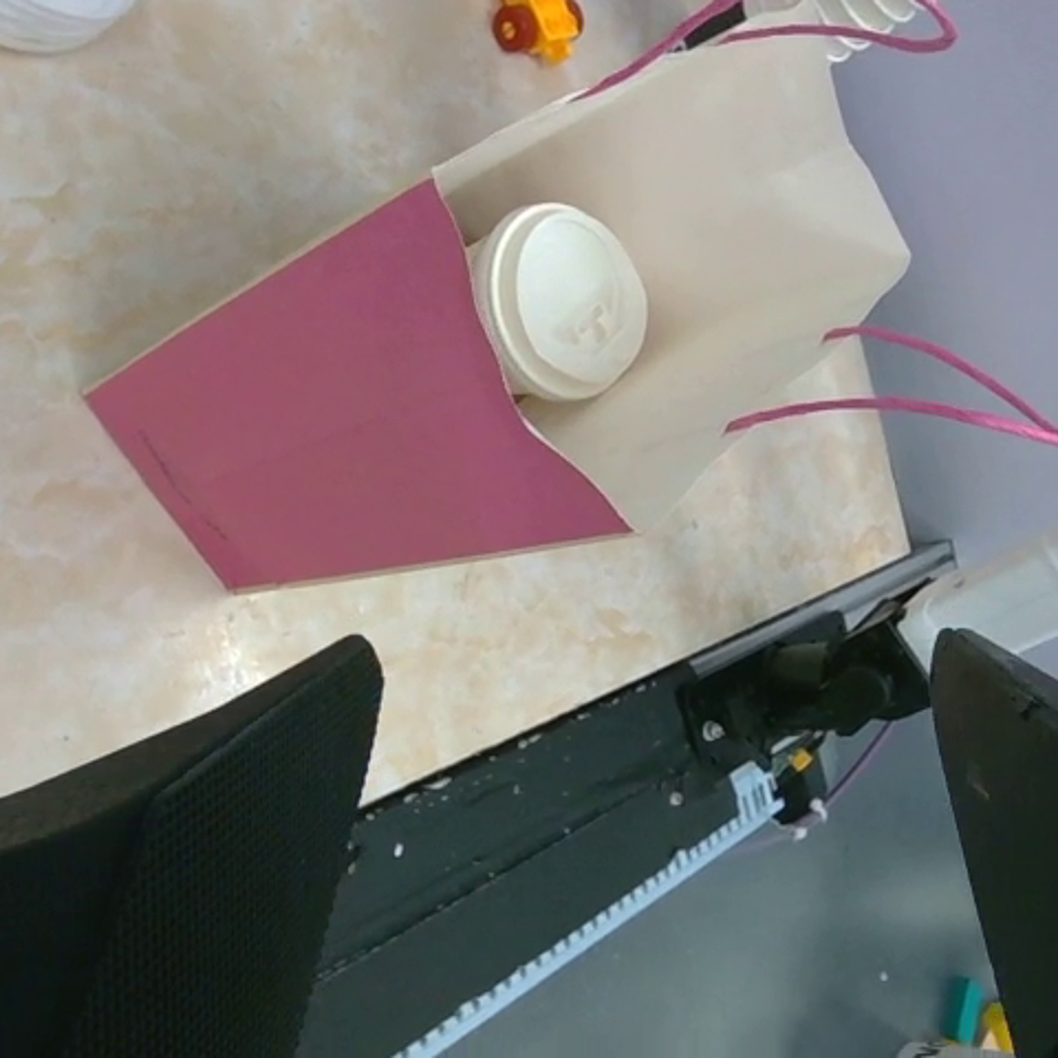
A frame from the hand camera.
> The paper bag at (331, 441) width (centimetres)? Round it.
approx. 11 centimetres
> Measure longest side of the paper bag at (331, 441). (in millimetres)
approx. 328 millimetres
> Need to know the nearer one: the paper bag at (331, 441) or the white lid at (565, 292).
the paper bag
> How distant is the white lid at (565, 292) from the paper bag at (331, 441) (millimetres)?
approx. 153 millimetres
